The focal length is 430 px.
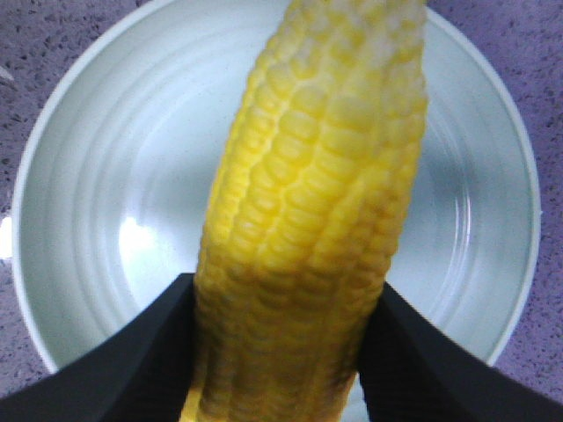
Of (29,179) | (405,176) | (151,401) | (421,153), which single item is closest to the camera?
(151,401)

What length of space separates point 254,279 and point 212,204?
2.0 centimetres

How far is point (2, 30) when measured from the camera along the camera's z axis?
0.167m

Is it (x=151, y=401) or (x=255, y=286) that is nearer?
(x=151, y=401)

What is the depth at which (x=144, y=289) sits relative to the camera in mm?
183

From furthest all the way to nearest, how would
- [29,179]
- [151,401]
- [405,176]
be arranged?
[29,179] > [405,176] > [151,401]

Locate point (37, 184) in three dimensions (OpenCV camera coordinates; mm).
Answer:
(-85, -5, 153)

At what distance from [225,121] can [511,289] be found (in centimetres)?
13.5

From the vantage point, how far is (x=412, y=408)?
6.2cm

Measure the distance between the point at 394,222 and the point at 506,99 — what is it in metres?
0.109

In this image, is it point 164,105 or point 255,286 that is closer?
point 255,286

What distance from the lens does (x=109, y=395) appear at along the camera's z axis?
6.4 centimetres

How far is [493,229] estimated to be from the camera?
181 mm

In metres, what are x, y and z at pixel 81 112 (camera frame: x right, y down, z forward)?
(-0.070, -0.030, 0.154)

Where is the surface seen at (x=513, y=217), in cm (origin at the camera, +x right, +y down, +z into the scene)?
(9.3, 0.8, 17.7)

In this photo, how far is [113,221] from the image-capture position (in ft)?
0.575

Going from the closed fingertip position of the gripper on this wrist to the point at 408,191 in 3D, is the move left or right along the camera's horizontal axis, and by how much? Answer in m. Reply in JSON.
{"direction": "right", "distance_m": 0.026}

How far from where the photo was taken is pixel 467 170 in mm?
180

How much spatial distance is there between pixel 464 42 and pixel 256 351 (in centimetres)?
13.4

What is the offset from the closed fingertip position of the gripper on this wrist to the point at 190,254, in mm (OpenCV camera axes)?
(-39, -6, 64)

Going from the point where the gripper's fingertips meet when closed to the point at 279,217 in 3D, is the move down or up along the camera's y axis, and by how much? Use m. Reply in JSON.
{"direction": "up", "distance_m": 0.026}

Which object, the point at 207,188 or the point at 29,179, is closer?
the point at 29,179

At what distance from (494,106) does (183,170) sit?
12.4cm

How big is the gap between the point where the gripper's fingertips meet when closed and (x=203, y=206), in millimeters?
74

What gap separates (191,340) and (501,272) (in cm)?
14.6

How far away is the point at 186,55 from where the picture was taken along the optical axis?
6.34 inches

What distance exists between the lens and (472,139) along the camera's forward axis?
0.573ft
